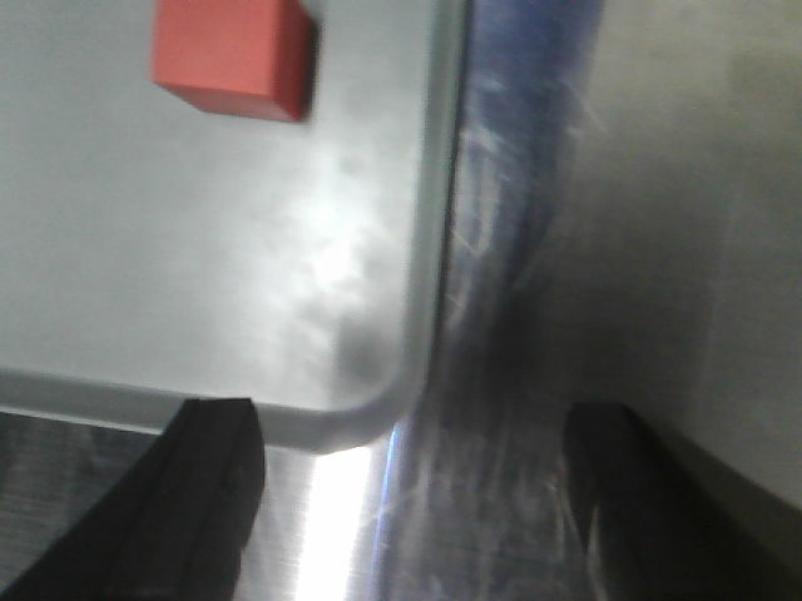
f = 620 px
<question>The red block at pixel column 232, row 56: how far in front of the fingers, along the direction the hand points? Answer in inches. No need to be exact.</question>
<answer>3 in</answer>
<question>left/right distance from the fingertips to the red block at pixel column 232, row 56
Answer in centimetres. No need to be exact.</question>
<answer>5 cm left</answer>
